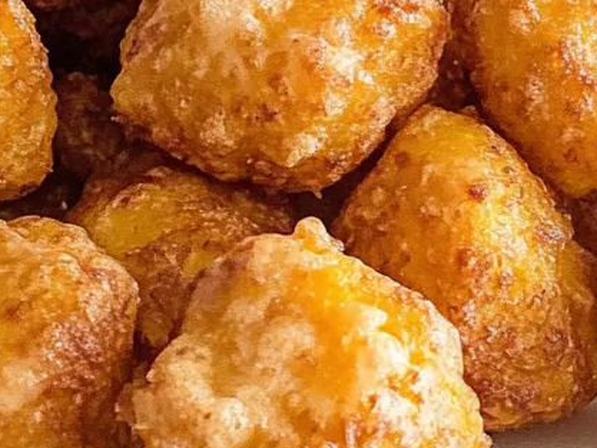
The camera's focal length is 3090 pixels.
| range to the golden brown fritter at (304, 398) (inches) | 13.5 |
